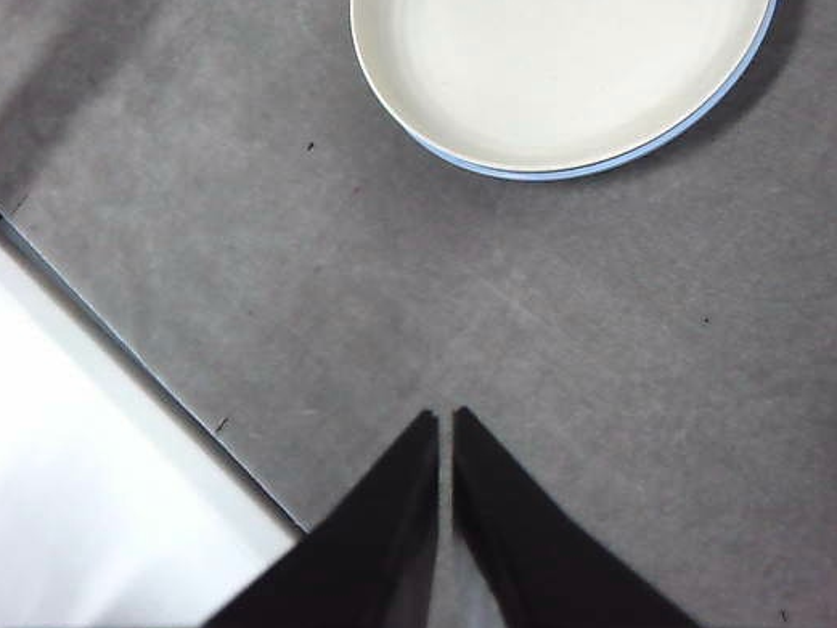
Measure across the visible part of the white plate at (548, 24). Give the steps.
Actual size ≈ 19.7 cm
Opposite edges: (352, 28), (765, 28)
Size in the image = 765 - 352 = 413 px
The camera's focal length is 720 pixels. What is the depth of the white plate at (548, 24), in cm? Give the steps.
Distance = focal length · actual size / size in the image = 720 · 19.7 / 413 = 34.3 cm
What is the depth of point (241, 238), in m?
0.405
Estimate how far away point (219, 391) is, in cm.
38.1
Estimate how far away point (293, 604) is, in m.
0.070
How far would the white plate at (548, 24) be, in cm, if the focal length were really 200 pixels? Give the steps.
Distance = focal length · actual size / size in the image = 200 · 19.7 / 413 = 9.5 cm
